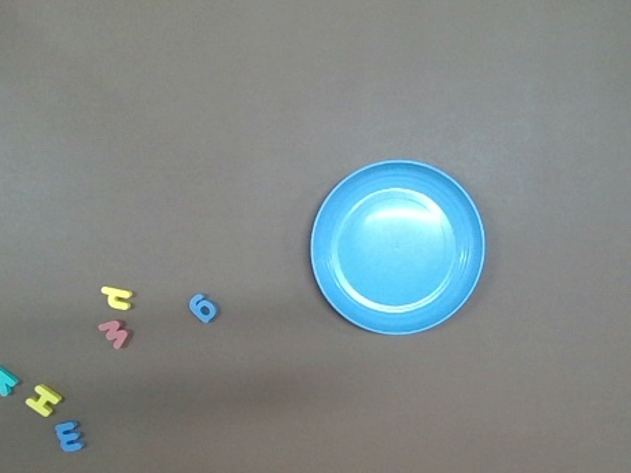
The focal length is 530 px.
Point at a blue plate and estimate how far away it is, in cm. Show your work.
Position in the image: (397, 239)
Edges: (310, 247), (484, 247)
Size in the image = 484 − 310 = 174 px
Actual size ≈ 19.7 cm
Distance = focal length × actual size / size in the image = 530 × 19.7 / 174 = 60.0 cm
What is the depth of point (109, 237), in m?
0.618
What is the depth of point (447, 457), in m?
0.666
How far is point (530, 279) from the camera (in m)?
0.630
